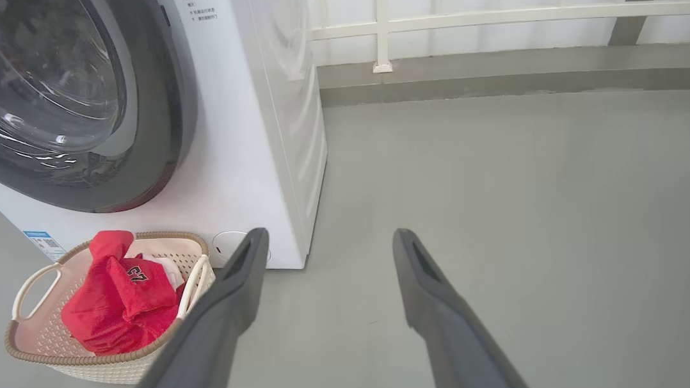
**Question:** Give me the difference in range between the spot at (449, 56) and the clothes at (115, 302), the first being farther.
[a] 0.777m
[b] 1.473m
**Answer:** a

**Question:** Pick the nearer of the spot at (605, 129) and the white railing at (486, 16).
[a] the white railing at (486, 16)
[b] the spot at (605, 129)
**Answer:** b

**Question:** How far back from the lens is the spot at (66, 236)?
[a] 1.174m
[b] 0.548m
[c] 0.256m
[d] 0.119m
**Answer:** b

**Question:** How far does the white railing at (486, 16) sit from the clothes at (115, 302)?
[a] 0.122m
[b] 0.568m
[c] 0.263m
[d] 1.226m
**Answer:** d

**Question:** Between the spot at (540, 311) and the spot at (566, 220), which is further from where the shot was taken?
[a] the spot at (540, 311)
[b] the spot at (566, 220)
**Answer:** b

